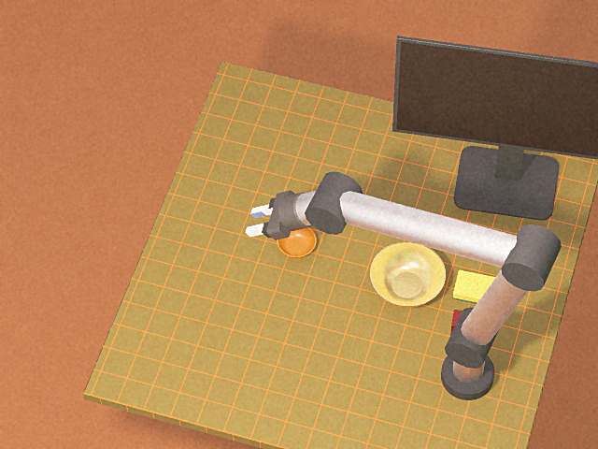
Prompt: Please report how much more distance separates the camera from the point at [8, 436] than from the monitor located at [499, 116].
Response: approx. 0.87 m

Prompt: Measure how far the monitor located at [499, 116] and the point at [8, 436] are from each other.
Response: approx. 1.65 m

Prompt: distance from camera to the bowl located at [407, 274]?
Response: approx. 4.00 m

